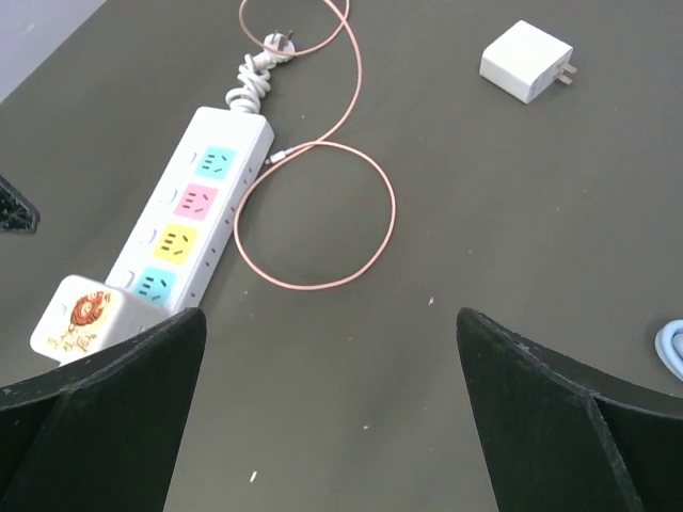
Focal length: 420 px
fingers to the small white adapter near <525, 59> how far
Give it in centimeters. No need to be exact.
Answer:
34 centimeters in a straight line.
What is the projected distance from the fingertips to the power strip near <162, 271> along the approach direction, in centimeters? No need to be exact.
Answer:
The power strip near <162, 271>: 14 centimeters.
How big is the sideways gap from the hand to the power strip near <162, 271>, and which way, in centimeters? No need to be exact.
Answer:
For the power strip near <162, 271>: 15 centimeters to the left.
